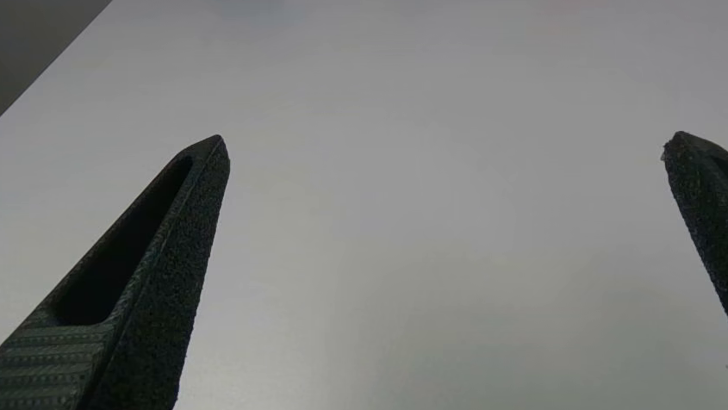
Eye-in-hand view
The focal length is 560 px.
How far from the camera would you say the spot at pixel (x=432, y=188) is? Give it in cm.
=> 29.8cm
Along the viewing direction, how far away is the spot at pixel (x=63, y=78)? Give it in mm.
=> 409mm
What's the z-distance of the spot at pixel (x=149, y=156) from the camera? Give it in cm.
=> 33.9cm
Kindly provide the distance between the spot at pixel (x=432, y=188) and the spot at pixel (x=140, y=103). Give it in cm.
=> 21.0cm
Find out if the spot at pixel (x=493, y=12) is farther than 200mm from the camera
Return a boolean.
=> true
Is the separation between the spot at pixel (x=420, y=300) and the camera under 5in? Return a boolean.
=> false
